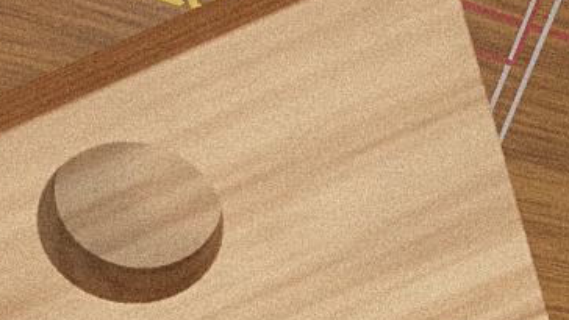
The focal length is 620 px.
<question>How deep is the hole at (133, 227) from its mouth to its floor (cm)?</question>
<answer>around 1.6 centimetres</answer>
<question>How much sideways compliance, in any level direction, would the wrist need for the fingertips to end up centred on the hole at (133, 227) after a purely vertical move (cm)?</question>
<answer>around 3.5 centimetres</answer>
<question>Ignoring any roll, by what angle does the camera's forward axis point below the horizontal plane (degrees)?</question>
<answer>around 70 degrees</answer>
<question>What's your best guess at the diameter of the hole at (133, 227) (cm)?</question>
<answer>around 3.6 centimetres</answer>
